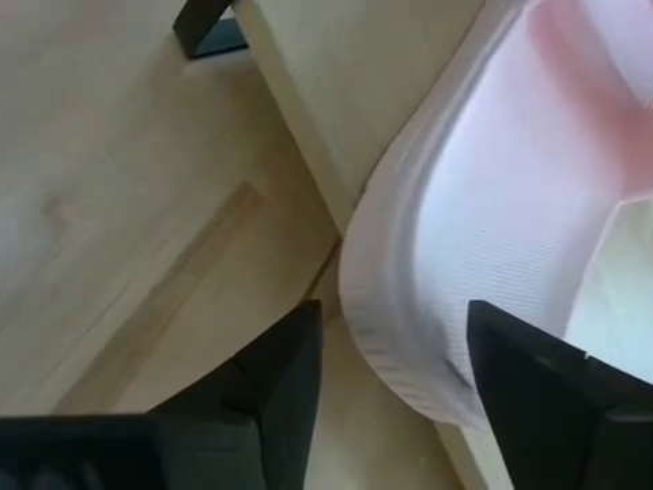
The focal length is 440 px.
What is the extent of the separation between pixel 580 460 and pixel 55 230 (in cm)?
13.2

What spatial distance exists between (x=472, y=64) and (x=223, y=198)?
94 millimetres

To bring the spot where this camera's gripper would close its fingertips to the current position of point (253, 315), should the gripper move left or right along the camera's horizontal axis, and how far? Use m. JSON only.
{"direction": "left", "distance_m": 0.044}

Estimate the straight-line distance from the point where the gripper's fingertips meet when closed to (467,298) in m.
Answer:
0.028

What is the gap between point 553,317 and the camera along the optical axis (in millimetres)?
149

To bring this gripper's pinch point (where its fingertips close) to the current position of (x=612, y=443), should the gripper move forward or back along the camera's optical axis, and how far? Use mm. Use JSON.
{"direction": "back", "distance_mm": 53}

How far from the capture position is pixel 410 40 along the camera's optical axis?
14.8 cm

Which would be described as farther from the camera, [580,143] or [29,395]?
[580,143]

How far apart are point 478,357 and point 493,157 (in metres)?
0.073

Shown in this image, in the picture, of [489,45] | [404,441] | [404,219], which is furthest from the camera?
[404,441]

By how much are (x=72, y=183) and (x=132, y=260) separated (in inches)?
1.04

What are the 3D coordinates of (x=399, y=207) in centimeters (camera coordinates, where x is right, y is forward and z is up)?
(1.9, 11.4, 1.0)

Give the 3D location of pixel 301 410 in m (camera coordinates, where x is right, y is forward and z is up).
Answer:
(-0.004, 0.080, -0.029)

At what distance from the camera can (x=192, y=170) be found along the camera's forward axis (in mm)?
148

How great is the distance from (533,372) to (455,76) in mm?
104

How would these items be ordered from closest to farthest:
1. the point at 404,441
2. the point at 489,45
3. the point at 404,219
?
the point at 404,219
the point at 489,45
the point at 404,441

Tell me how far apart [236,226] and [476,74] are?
9.4 cm

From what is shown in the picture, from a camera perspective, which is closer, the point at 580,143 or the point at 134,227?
the point at 134,227

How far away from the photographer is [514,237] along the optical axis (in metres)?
0.143

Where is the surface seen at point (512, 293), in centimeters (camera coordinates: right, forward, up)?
(6.0, 13.9, -1.6)

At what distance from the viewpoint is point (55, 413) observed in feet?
0.394

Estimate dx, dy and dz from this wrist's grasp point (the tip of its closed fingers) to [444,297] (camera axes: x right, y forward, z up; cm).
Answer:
(1.2, 1.1, 0.4)

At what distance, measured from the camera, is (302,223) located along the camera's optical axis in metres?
0.169

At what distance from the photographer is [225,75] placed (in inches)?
6.27

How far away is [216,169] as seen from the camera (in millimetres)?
153

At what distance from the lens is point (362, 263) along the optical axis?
0.113 meters

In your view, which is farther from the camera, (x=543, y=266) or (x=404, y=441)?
(x=404, y=441)
